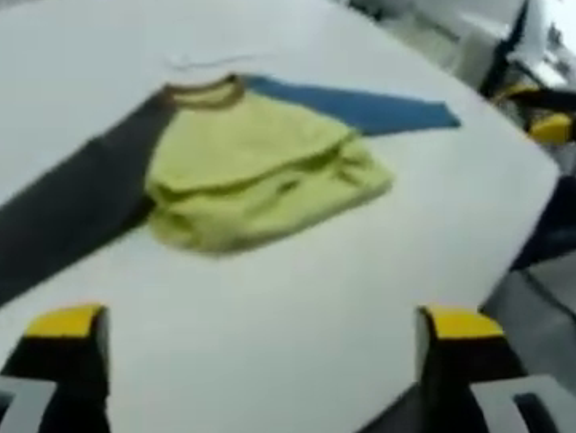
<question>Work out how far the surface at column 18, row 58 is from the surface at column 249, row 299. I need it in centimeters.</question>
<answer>I'd say 61.8 centimeters.</answer>
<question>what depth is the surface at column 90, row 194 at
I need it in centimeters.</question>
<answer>Maybe 32.2 centimeters.</answer>
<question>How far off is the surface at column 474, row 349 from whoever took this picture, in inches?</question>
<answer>Roughly 3.5 inches.</answer>
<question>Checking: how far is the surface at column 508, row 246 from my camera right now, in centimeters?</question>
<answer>The surface at column 508, row 246 sits about 43.7 centimeters away.</answer>
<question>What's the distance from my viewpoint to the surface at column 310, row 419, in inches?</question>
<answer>9.8 inches, roughly.</answer>
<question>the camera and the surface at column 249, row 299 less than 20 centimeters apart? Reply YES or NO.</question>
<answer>NO</answer>
